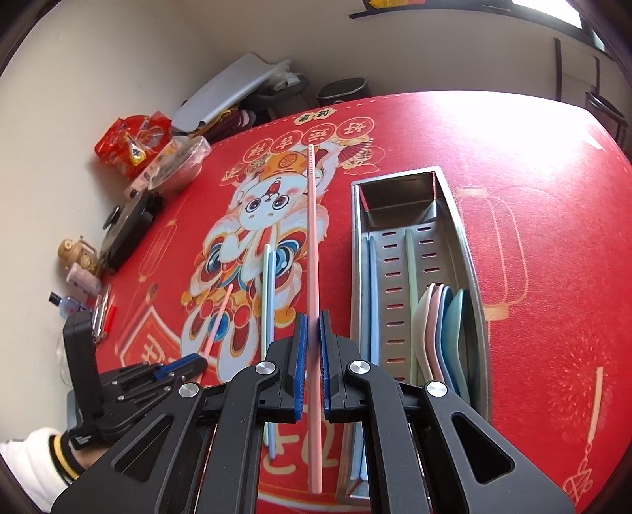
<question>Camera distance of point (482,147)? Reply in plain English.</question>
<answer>Its depth is about 25.0 cm.</answer>
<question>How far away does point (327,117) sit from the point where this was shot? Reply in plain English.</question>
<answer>About 44.8 cm from the camera.</answer>
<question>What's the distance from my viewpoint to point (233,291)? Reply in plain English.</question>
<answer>Depth: 28.8 cm.</answer>
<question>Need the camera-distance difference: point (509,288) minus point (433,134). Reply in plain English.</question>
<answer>Estimated -13.7 cm.</answer>
